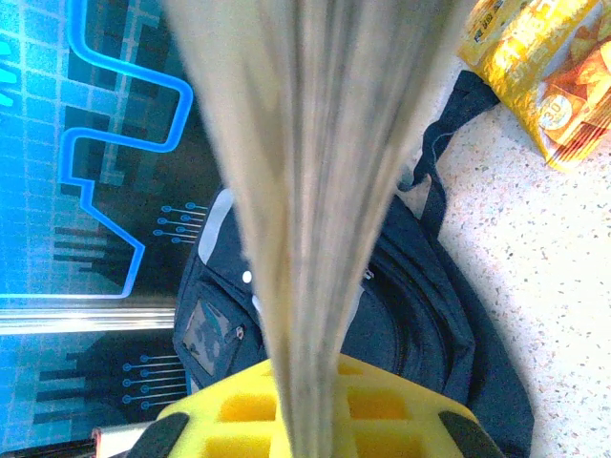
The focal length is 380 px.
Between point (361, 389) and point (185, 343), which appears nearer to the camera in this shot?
point (361, 389)

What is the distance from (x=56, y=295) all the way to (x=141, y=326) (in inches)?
8.35

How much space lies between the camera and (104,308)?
91.3 cm

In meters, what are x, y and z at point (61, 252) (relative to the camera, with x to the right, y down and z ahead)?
(-0.472, 0.038, 0.713)

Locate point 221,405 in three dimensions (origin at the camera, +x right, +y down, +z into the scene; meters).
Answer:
(-0.015, 0.031, 0.066)

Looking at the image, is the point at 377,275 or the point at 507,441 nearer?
the point at 507,441

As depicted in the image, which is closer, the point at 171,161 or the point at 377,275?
the point at 377,275

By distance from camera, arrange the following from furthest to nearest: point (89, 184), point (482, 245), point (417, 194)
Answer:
1. point (89, 184)
2. point (417, 194)
3. point (482, 245)

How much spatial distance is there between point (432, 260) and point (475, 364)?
7.8 cm

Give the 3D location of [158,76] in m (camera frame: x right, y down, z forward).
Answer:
(-0.193, -0.204, 0.485)

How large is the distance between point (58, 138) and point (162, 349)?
60.7cm

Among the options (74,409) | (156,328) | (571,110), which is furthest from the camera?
(156,328)

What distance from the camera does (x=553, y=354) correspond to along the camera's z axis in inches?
9.17

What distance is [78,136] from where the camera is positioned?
52.7cm

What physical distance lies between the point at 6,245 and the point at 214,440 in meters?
0.801

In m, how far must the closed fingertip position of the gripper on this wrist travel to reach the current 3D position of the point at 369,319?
0.188

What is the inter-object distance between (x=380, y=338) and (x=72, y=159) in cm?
53.1

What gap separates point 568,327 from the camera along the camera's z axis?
22.7cm

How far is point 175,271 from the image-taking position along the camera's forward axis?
33.59 inches

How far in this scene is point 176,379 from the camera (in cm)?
92.4

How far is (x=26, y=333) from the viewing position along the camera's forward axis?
0.825 m

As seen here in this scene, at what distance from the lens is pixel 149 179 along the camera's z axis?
620mm

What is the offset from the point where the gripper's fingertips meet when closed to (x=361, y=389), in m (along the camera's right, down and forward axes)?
(0.009, -0.005, -0.022)

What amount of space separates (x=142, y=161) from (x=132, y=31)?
0.671 ft

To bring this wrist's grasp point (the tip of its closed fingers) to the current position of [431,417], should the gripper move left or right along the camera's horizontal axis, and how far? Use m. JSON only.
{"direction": "right", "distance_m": 0.019}

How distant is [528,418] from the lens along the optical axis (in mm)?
234

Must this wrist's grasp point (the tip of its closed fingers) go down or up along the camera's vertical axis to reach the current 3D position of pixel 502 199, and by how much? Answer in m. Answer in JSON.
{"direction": "up", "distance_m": 0.059}
